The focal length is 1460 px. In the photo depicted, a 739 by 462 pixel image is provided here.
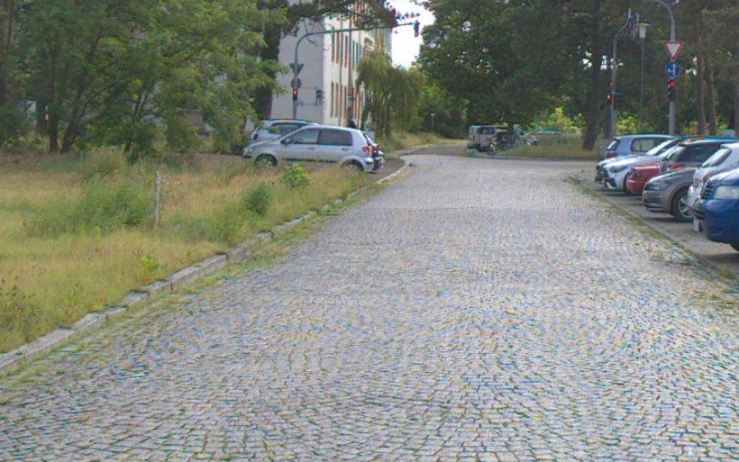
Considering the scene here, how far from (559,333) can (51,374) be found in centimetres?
383

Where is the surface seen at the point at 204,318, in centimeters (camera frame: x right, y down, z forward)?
(-141, 71, 1283)

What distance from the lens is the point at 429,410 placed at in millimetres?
8245

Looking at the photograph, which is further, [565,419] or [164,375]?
[164,375]

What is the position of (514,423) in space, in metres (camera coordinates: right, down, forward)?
(0.78, 0.99, 7.88)

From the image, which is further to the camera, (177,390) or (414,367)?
(414,367)

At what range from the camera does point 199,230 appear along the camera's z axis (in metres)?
19.3

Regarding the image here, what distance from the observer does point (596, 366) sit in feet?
32.0

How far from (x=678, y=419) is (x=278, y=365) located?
9.94 feet

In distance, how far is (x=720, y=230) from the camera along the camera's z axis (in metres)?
18.7

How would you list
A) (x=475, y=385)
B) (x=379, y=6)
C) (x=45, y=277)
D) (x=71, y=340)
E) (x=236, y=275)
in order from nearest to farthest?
(x=475, y=385)
(x=71, y=340)
(x=45, y=277)
(x=236, y=275)
(x=379, y=6)

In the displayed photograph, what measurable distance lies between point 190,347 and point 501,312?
2967mm

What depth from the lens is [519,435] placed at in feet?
25.0

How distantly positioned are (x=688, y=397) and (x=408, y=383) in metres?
1.72

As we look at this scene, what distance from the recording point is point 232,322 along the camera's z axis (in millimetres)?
12197

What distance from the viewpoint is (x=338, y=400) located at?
28.2ft

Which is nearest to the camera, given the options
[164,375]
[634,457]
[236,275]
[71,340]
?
[634,457]

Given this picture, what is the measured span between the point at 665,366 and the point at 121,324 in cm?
481

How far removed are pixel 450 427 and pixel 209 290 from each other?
7753 mm

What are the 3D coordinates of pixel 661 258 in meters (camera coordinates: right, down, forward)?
(3.95, 0.37, 19.53)

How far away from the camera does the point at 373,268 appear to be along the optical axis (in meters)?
16.9

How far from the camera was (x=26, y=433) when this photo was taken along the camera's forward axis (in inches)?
311

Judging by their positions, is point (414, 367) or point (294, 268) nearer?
point (414, 367)
